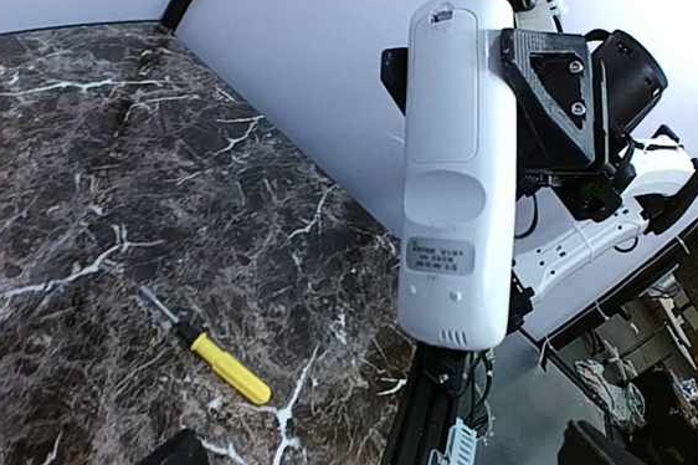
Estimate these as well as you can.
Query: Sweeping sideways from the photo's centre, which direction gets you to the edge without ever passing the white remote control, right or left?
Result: Left.
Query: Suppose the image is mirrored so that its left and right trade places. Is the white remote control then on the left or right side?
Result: Left.
